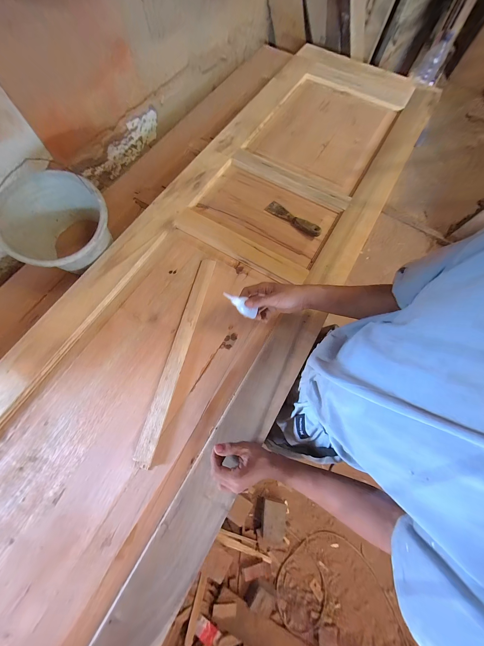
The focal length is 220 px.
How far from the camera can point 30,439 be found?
45.4 centimetres

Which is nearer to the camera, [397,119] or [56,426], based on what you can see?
[56,426]

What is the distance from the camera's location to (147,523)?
0.423 m

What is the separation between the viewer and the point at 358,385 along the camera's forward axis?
0.295m

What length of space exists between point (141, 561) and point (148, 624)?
0.083 m

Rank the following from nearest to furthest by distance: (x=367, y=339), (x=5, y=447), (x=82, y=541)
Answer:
1. (x=367, y=339)
2. (x=82, y=541)
3. (x=5, y=447)

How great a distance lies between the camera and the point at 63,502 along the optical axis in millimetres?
419

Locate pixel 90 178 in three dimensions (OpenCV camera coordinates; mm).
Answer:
(-616, -586, 886)

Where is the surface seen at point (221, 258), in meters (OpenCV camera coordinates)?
(-0.056, -0.177, 0.602)

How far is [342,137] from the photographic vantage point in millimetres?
771

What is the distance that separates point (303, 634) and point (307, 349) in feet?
5.113

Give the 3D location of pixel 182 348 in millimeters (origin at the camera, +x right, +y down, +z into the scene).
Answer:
(-138, 59, 506)

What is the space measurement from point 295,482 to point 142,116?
1345mm

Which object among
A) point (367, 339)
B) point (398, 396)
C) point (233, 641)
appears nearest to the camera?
point (398, 396)

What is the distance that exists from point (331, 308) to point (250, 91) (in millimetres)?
1120

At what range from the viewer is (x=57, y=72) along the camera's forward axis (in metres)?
0.732

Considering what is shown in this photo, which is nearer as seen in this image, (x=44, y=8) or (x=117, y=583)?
(x=117, y=583)

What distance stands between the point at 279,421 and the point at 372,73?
4.554 feet

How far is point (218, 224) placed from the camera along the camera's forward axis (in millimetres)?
640

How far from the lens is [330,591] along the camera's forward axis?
3.734 ft

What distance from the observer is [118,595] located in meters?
0.376

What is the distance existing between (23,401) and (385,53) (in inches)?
104.33

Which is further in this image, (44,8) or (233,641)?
(233,641)
